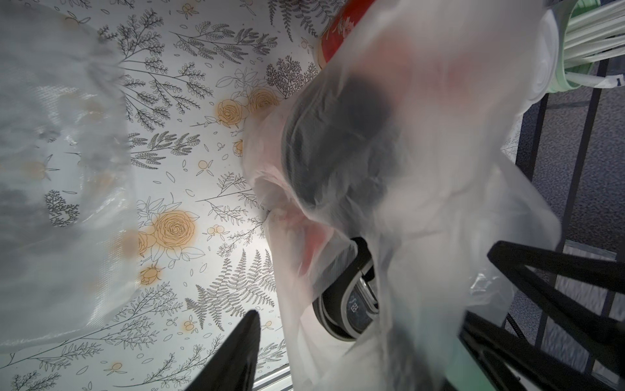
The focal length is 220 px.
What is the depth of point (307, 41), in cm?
28.1
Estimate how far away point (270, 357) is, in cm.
34.6
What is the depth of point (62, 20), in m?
0.188
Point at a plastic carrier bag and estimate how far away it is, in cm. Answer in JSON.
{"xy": [68, 245], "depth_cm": 21.7}
